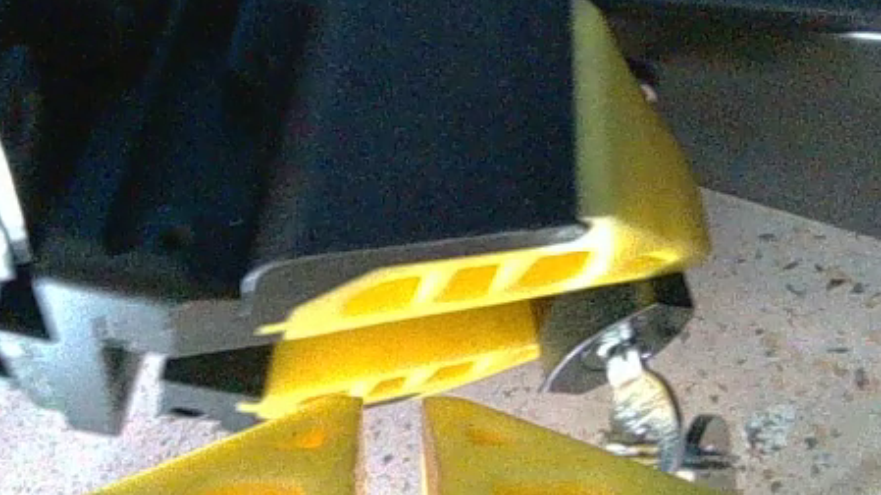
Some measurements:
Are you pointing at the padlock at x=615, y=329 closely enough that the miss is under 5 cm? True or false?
True
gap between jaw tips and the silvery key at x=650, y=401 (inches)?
1.7 in
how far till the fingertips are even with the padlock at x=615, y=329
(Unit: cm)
2.0 cm
